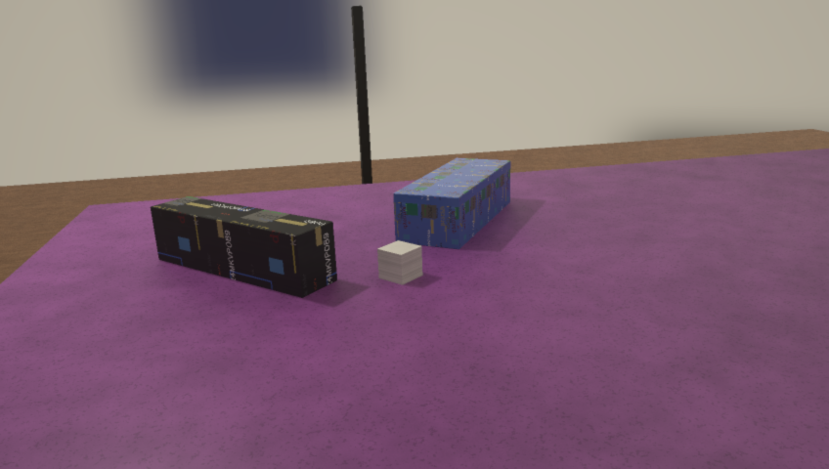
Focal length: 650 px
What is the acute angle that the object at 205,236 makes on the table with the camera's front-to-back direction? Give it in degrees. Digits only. 55
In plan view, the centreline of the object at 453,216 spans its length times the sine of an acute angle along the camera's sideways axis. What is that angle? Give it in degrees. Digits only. 24
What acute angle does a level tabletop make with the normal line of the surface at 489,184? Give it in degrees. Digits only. 1
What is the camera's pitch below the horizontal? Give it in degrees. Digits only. 18
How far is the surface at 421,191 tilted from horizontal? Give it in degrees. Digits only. 2
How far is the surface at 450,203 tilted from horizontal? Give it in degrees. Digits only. 90
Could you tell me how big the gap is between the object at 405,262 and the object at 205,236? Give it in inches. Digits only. 1.7
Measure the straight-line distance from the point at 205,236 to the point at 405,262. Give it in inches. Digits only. 8.7
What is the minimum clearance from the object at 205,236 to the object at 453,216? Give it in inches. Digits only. 5.1
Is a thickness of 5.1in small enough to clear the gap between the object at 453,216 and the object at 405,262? no
